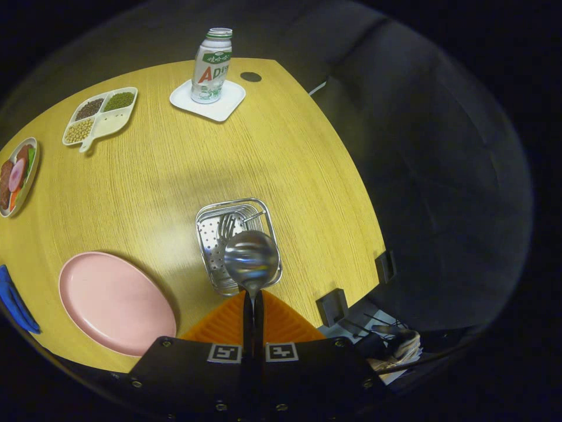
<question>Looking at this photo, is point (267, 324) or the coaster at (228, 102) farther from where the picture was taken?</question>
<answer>The coaster at (228, 102) is deeper.</answer>
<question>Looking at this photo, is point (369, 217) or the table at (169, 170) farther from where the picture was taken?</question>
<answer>Point (369, 217) is deeper.</answer>
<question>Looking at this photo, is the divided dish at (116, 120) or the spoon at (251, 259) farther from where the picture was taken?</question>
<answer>The divided dish is deeper.</answer>
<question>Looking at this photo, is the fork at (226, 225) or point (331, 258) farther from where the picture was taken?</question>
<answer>Point (331, 258) is deeper.</answer>
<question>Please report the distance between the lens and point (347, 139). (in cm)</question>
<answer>It's roughly 68 centimeters from the lens.</answer>
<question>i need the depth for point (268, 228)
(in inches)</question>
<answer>Somewhere near 12 inches.</answer>
